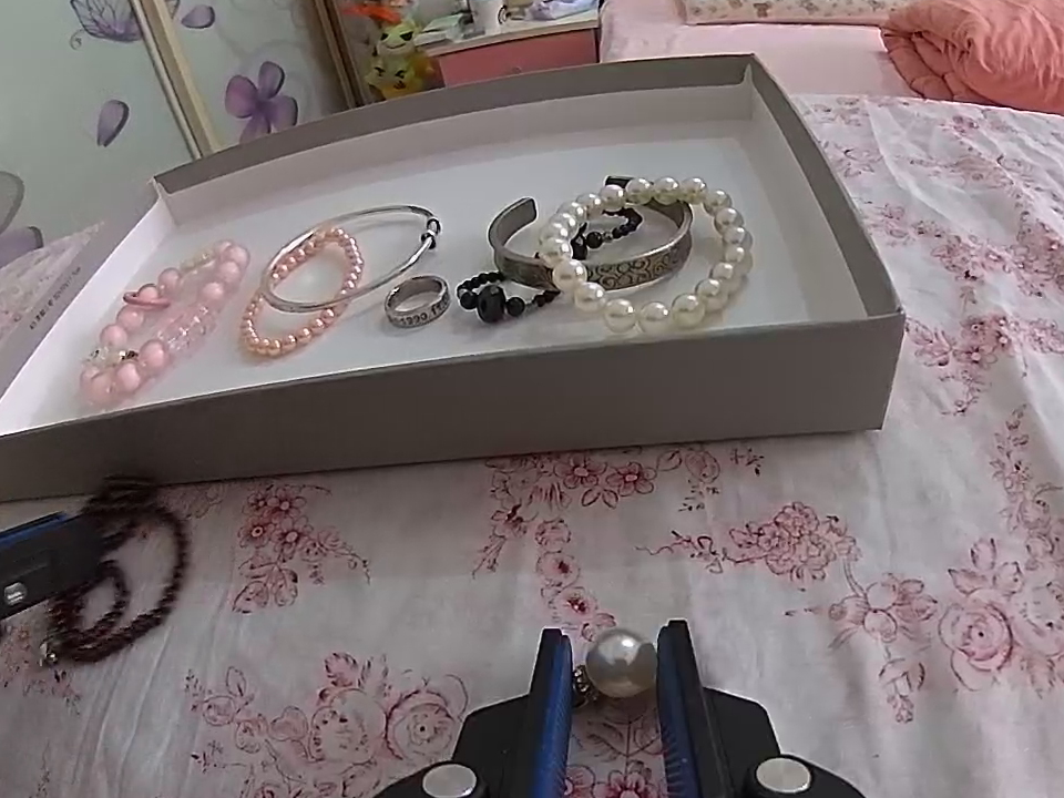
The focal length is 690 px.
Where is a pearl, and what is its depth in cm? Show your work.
Position in the image: (619, 660)
Opposite edges: (620, 630), (620, 697)
Size in pixels = 697 - 630 = 67 px
Physical size: about 1.2 cm
Distance from the camera = focal length * physical size / size in pixels = 690 * 1.2 / 67 = 12.4 cm
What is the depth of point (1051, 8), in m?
0.748
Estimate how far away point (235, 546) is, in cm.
15.8
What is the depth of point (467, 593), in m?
0.143
